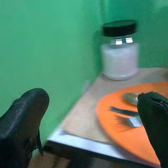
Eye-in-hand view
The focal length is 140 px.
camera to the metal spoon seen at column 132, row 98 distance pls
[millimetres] Roughly 329 millimetres
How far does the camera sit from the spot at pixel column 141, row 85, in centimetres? Roughly 38.5 centimetres
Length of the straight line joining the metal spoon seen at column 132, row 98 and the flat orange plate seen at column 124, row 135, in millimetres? Roughly 101 millimetres
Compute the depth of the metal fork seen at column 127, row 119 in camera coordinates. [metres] Roughly 0.286 metres
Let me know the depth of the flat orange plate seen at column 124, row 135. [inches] Roughly 10.1 inches
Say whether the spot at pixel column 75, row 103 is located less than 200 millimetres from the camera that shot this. No
